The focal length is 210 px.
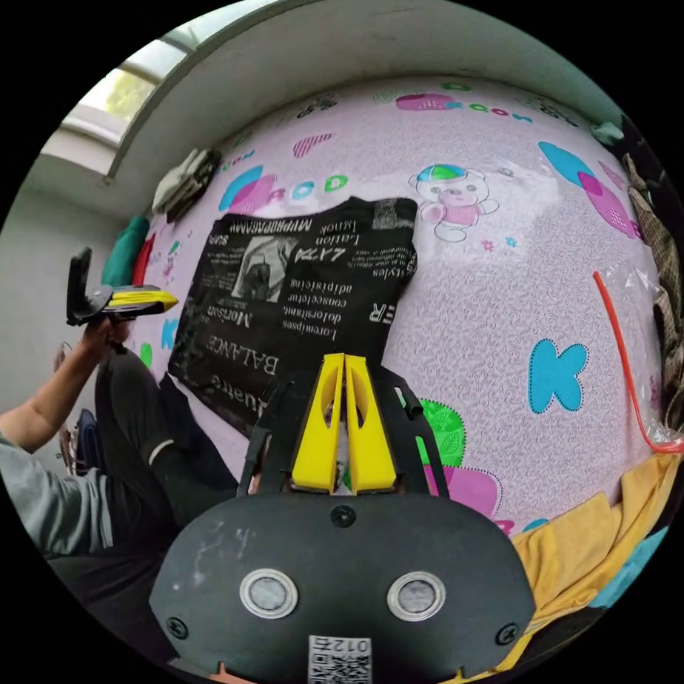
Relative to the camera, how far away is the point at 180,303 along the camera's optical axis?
1.402ft

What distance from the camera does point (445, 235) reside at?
228mm

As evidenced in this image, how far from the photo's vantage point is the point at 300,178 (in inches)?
13.30

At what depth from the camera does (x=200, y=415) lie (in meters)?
0.342

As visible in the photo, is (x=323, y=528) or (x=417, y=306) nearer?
(x=323, y=528)

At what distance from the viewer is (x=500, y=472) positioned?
16.6 cm

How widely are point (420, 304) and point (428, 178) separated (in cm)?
21.1

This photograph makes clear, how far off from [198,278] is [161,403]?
312 mm

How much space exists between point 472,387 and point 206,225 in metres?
0.675

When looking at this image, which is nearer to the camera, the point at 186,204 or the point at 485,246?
the point at 485,246

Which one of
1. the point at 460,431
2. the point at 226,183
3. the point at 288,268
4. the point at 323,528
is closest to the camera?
the point at 323,528

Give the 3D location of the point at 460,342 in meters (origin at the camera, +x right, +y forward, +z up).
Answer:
(0.130, 0.207, 0.001)

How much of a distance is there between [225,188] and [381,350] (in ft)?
2.112

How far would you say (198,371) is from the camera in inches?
12.93

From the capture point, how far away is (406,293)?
236 millimetres

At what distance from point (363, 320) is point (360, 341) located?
0.023m

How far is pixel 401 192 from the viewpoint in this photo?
25.7 cm

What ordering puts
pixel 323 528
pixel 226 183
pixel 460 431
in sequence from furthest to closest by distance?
pixel 226 183, pixel 460 431, pixel 323 528

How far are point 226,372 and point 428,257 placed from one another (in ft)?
1.090

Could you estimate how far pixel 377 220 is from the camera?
0.795 feet

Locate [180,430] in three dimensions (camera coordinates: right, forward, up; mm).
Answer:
(-338, 330, -179)

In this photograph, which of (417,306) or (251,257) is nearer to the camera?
(417,306)

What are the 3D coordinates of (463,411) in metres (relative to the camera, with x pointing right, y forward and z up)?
(0.132, 0.195, -0.074)
